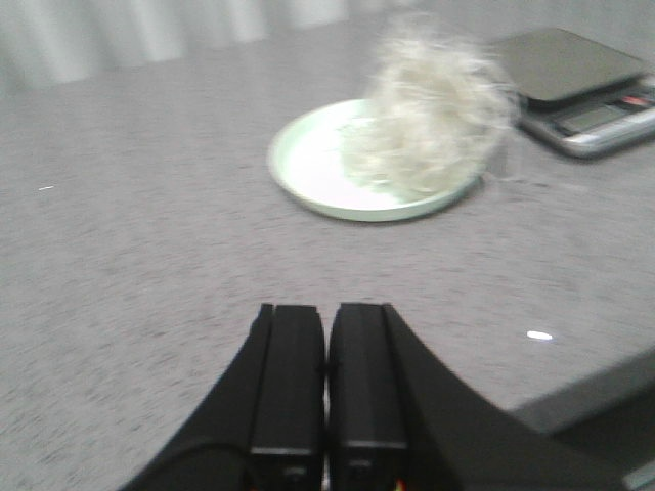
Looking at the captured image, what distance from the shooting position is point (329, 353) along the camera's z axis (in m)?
0.103

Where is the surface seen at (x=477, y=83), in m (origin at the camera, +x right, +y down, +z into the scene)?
(0.111, -0.104, 0.376)

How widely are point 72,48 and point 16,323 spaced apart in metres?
0.478

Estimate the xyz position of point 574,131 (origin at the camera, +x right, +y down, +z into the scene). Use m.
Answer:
(0.203, -0.076, 0.418)

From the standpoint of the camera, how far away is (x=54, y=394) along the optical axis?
0.296 m

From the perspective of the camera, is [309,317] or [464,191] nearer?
[309,317]

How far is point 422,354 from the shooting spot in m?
0.090

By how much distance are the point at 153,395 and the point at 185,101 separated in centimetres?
40.6

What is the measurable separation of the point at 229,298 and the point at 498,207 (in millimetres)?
212

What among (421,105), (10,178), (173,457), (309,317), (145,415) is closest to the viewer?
(173,457)

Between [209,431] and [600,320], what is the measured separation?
0.286 m

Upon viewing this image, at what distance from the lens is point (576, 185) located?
0.396 meters

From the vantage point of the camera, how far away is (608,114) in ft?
1.417

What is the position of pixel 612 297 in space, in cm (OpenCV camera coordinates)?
(17.3, 4.5, 30.8)

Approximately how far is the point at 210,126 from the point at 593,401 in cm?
43.3

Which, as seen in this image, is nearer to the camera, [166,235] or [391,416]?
[391,416]

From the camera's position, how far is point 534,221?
0.369 meters

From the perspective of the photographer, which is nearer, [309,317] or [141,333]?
[309,317]

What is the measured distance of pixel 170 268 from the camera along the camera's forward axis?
1.219 feet

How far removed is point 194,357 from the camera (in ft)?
1.002

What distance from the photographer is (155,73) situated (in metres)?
0.691

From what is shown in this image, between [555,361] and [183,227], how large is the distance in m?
0.285

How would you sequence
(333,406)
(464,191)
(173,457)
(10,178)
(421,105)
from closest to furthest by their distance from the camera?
(173,457), (333,406), (421,105), (464,191), (10,178)
